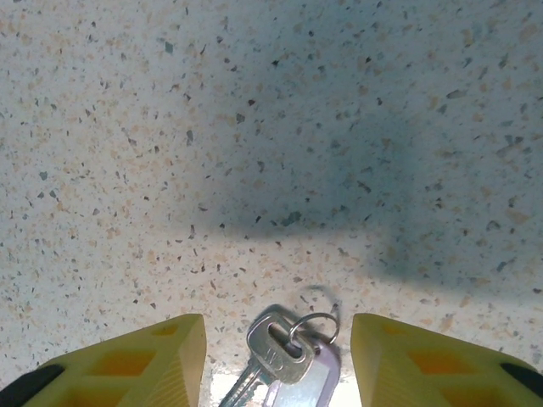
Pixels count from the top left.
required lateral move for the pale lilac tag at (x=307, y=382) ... Right.
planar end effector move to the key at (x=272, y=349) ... Left: 1 mm, then down: 29 mm.
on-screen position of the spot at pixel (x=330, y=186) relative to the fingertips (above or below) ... Above.
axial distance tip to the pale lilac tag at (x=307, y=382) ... 12 mm.
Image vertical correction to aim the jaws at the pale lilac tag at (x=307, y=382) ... Down.
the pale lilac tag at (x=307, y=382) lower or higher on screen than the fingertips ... Lower.
